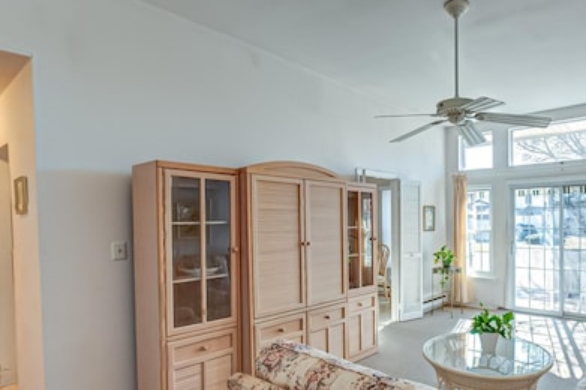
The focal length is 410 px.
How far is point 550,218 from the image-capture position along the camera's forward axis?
17.4ft

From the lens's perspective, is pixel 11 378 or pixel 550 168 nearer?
pixel 11 378

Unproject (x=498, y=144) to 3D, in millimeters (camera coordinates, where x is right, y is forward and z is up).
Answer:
(3158, 5845, 769)

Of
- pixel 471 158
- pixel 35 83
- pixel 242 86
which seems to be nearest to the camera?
pixel 35 83

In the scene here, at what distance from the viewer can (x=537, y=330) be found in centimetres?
455

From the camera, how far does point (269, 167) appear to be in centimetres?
328

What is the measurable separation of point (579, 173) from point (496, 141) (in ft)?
4.11

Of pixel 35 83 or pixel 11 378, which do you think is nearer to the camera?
pixel 35 83

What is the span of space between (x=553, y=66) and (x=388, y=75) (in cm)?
169

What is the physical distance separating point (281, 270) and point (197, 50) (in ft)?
6.23

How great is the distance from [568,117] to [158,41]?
16.9 ft

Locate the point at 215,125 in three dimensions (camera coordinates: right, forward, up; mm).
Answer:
(-613, 3604, 576)

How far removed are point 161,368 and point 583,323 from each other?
202 inches

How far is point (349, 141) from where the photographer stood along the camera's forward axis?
15.8 ft

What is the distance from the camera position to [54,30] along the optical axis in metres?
2.89

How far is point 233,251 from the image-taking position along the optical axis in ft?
10.3

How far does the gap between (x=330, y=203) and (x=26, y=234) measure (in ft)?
7.26

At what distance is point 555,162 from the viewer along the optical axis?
17.3 ft

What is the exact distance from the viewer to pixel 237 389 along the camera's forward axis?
162 cm

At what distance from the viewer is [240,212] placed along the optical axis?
3.18m

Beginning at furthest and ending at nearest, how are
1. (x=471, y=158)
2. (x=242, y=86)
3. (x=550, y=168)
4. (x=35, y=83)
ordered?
(x=471, y=158)
(x=550, y=168)
(x=242, y=86)
(x=35, y=83)

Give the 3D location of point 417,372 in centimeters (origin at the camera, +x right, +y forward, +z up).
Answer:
(115, 355, -163)

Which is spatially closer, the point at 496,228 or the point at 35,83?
the point at 35,83
